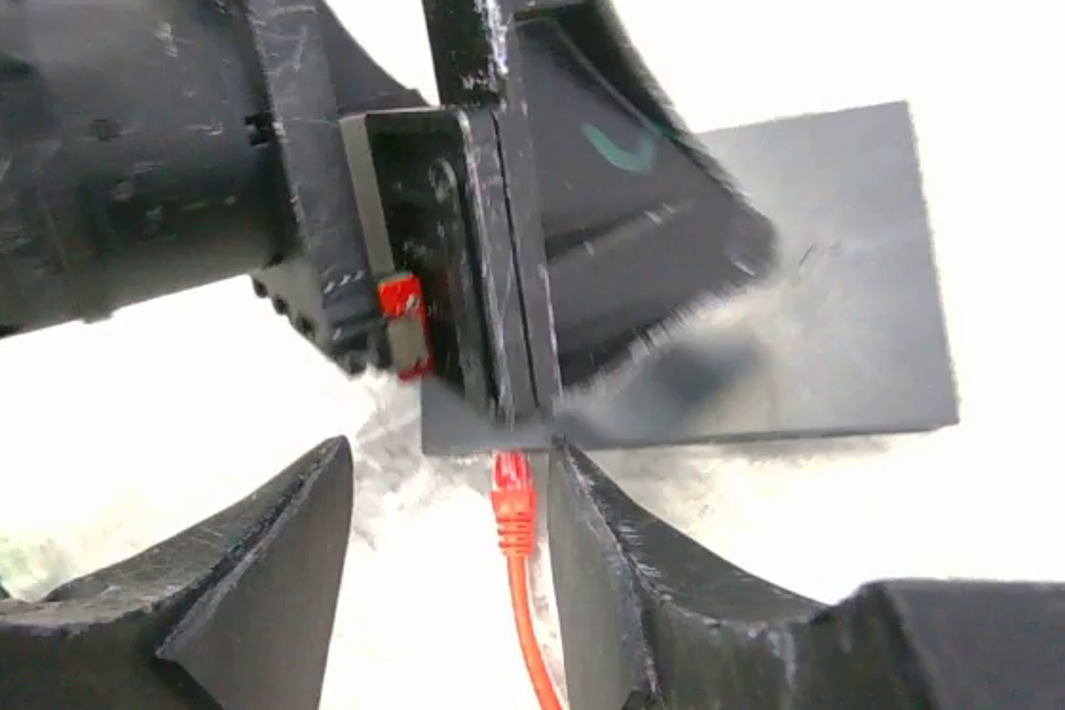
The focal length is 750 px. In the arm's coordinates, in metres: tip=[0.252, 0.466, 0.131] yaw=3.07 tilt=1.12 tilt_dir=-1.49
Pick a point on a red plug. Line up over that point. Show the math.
Red plug: at (513, 494)
Spot straight below the gripper: (560, 491)
Gap right in the image ≈ -0.013 m
Gap up in the image ≈ -0.002 m
Image right, in the arm's axes = (cos(yaw), sin(yaw)) = (cos(3.07), sin(3.07)) = (-0.997, 0.072)
Image up, in the arm's axes = (-sin(yaw), cos(yaw)) = (-0.072, -0.997)
Move = gap right × image right + gap up × image up = -0.013 × (-0.997, 0.072) + (-0.002) × (-0.072, -0.997) = (0.013, 0.001) m
New position = tip + move = (0.252, 0.466) + (0.013, 0.001) = (0.265, 0.467) m
Length of the move = √(0.013² + 0.001²) = 0.013 m
Lined up before the move (within 0.02 m)? 0.013 < 0.02, so yes
